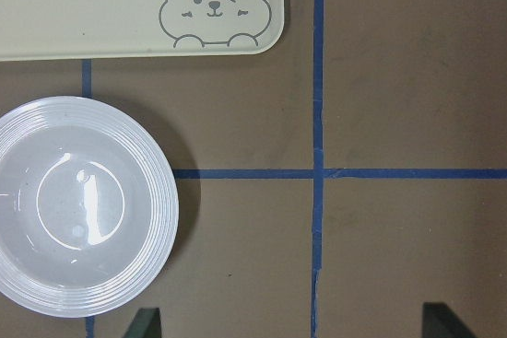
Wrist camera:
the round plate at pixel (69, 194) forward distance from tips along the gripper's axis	28.9cm
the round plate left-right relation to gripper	left
